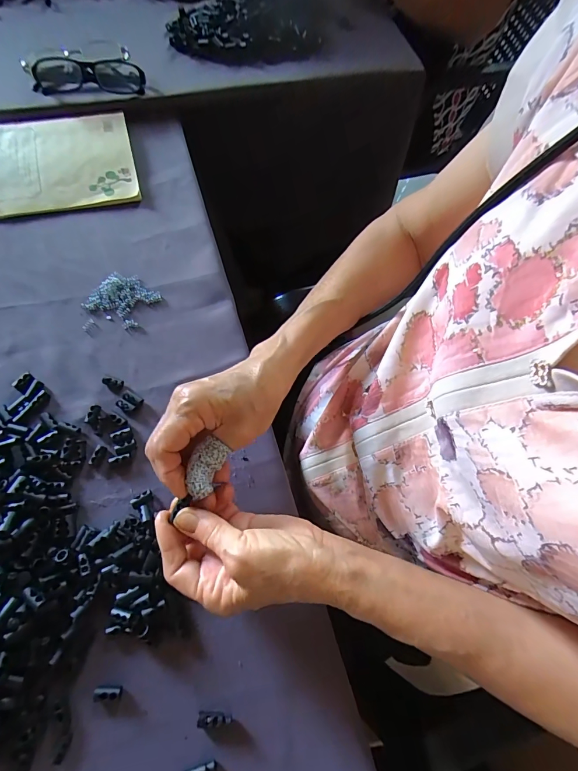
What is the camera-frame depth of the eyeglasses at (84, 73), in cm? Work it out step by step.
Edge pixels: (29, 73), (144, 74)
True span across the line of sight ≈ 14.5 cm
Apparent span = √((144 − 29)² + (74 − 73)²) = 115 px
Focal length ≈ 370 px
Depth = focal length × true span ÷ apparent span = 370 × 14.5 ÷ 115 = 46.7 cm
